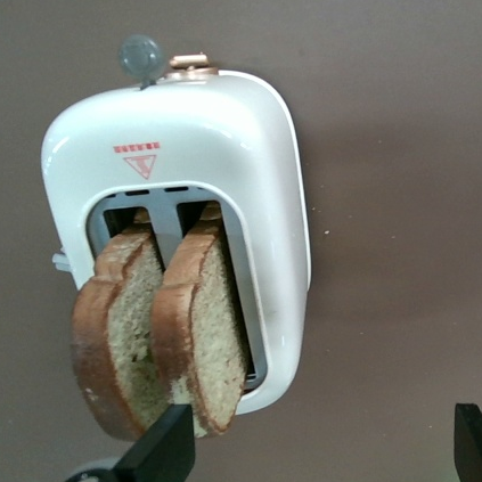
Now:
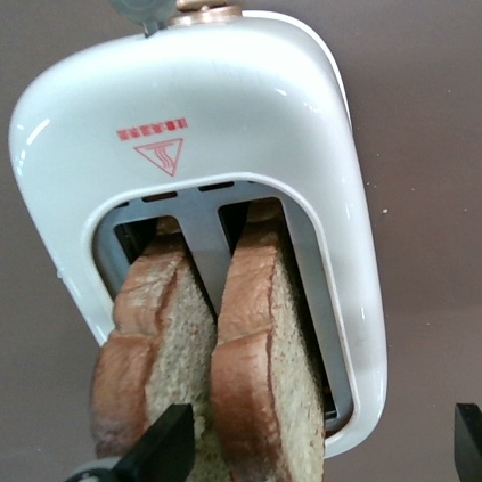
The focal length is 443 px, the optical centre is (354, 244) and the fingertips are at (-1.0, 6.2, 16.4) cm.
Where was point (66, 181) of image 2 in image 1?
[75, 177]
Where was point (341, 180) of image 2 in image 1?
[264, 194]
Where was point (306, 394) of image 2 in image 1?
[228, 348]
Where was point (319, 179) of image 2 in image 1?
[247, 191]
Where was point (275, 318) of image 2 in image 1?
[203, 278]
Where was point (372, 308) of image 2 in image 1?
[285, 290]
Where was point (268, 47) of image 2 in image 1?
[218, 101]
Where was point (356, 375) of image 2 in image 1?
[269, 341]
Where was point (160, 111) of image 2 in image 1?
[143, 136]
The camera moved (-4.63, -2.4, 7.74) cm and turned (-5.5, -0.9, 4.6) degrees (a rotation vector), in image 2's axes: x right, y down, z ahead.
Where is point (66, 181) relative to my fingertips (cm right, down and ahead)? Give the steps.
Match in image 1: (75, 177)
Lens distortion: small
With the camera's turn undone = (75, 177) rotated by (5.5, 0.9, -4.6) degrees = (74, 156)
Parallax in y = 156 - 181 = -25 px
Pixels from centre = 156 - 244 = -88 px
Depth = (focal length · move down - pixels from centre · move ahead) / parallax = (443 · (-2.4) - (-88) · 7.74) / (-25) = (-1063.2 - (-681.12)) / (-25) = -382.08 / (-25) = 15.3 cm
Right of the camera = (x - centre x) · depth / focal length = (66 - 354) · 15.3 / 443 = -9.9 cm
Down from the camera = (y - centre y) · depth / focal length = (181 - 244) · 15.3 / 443 = -2.2 cm
Offset = (right, down, depth) - fingertips = (-9.9, -2.2, 15.3) - (-1.0, 6.2, 16.4) = (-8.9, -8.4, -1.1) cm
Between the fingers? no
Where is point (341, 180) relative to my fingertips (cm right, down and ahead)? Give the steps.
Match in image 1: (264, 194)
Lens distortion: small
With the camera's turn undone = (264, 194) rotated by (5.5, 0.9, -4.6) degrees = (264, 158)
Parallax in x = 264 - 341 = -77 px
Pixels from centre = 264 - 354 = -90 px
Depth = (focal length · move right - pixels from centre · move ahead) / parallax = (443 · (-4.63) - (-90) · 7.74) / (-77) = (-2051.09 - (-696.6)) / (-77) = -1354.49 / (-77) = 17.6 cm
Right of the camera = (x - centre x) · depth / focal length = (341 - 354) · 17.6 / 443 = -0.5 cm
Down from the camera = (y - centre y) · depth / focal length = (180 - 244) · 17.6 / 443 = -2.5 cm
Offset = (right, down, depth) - fingertips = (-0.5, -2.5, 17.6) - (-1.0, 6.2, 16.4) = (0.5, -8.7, 1.2) cm
Between the fingers? no
